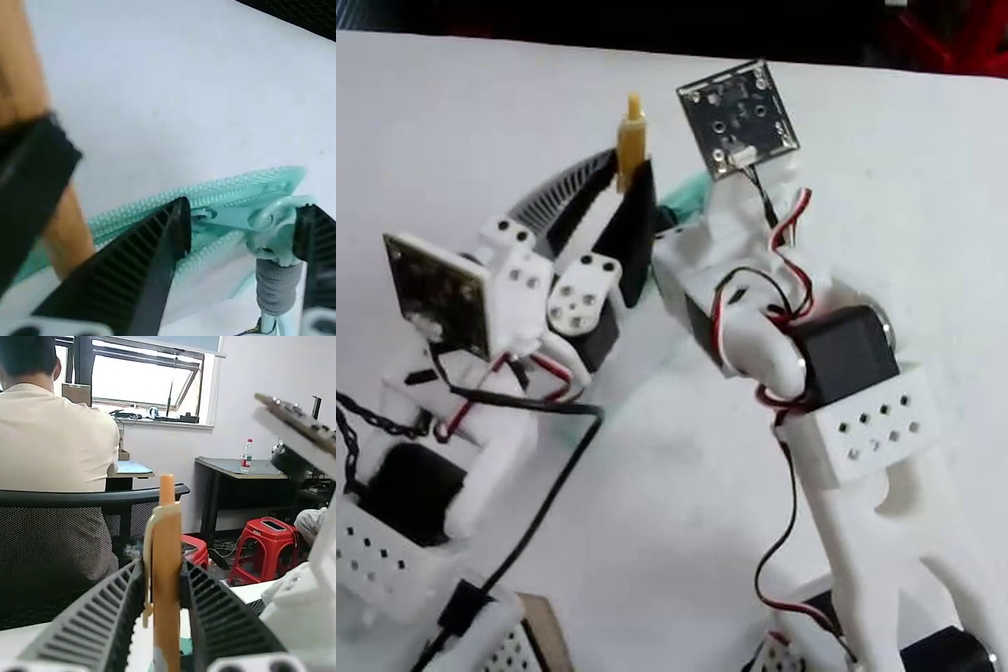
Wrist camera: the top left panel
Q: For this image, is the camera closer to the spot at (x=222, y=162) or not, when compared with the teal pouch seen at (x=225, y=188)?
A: no
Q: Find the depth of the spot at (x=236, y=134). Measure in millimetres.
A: 313
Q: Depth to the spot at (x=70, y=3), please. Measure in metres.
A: 0.363
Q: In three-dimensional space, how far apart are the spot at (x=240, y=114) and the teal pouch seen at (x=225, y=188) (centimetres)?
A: 19.1
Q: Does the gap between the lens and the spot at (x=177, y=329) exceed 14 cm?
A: yes
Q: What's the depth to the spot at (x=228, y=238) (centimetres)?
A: 13.9
